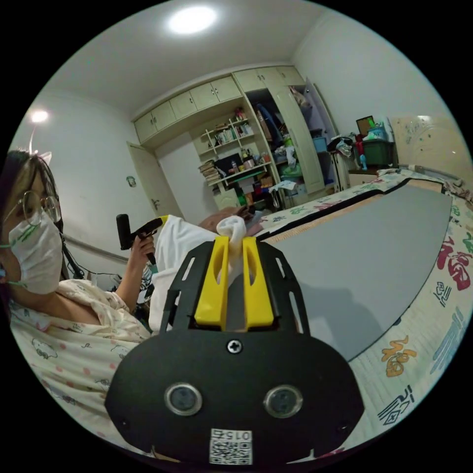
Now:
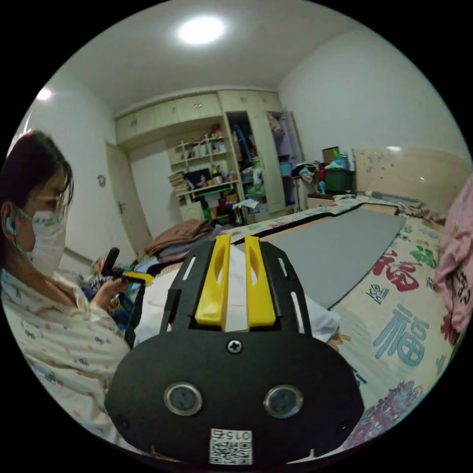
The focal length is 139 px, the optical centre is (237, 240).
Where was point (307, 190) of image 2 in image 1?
[347, 165]
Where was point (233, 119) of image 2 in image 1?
[255, 99]
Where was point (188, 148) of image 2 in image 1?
[214, 135]
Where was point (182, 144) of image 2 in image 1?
[206, 133]
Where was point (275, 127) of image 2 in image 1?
[301, 101]
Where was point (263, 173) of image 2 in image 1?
[297, 151]
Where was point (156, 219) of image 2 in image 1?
[192, 210]
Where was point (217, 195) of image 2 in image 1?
[250, 180]
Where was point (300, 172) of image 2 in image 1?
[337, 146]
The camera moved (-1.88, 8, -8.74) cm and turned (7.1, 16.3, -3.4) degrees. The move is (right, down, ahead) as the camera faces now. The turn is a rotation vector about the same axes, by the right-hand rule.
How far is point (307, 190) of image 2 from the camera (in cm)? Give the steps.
Same point in image 1: (347, 165)
Lens distortion: too large to triangulate
Depth by eye ≈ 316.2 cm
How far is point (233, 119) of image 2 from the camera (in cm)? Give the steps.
Same point in image 1: (255, 99)
Lens distortion: too large to triangulate
Depth by eye ≈ 323.4 cm
